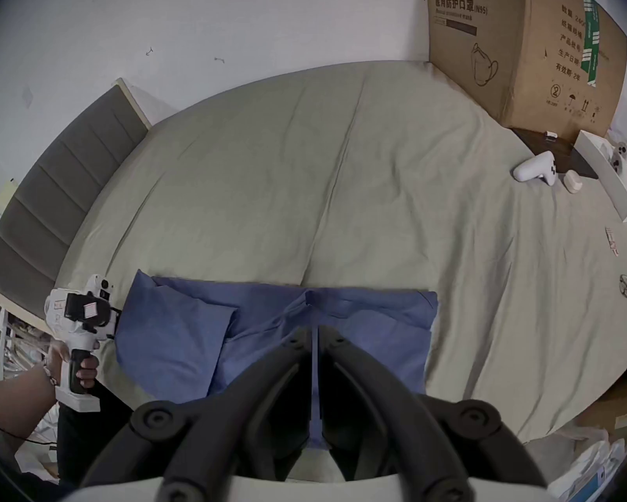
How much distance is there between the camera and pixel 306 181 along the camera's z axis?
358mm

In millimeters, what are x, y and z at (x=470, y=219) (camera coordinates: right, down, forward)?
(220, -40, 259)

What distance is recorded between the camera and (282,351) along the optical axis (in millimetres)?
89

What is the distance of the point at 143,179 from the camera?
54.2 centimetres

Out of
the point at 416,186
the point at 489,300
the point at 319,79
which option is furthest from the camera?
the point at 319,79

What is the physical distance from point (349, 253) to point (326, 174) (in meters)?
0.156

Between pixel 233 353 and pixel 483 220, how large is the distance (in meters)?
0.370

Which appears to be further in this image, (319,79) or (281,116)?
(319,79)

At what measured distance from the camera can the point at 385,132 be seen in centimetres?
38.9

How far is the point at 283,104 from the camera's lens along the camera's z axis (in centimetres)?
54.9

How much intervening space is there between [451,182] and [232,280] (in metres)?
0.361

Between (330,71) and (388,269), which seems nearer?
(388,269)

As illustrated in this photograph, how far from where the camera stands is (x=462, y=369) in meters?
0.180

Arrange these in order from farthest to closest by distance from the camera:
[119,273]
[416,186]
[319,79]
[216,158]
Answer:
[319,79]
[216,158]
[119,273]
[416,186]

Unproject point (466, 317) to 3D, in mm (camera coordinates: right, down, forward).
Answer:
(170, 77, 204)

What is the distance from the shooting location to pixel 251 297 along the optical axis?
0.867 ft

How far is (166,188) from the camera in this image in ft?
1.517

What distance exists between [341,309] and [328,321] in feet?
0.065

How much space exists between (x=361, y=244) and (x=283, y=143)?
0.979 ft

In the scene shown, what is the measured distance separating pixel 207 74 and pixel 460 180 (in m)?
1.123

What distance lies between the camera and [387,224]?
285 mm

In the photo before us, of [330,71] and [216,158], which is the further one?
[330,71]

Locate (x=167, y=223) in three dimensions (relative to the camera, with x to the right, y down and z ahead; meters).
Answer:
(-0.302, -0.054, 0.392)
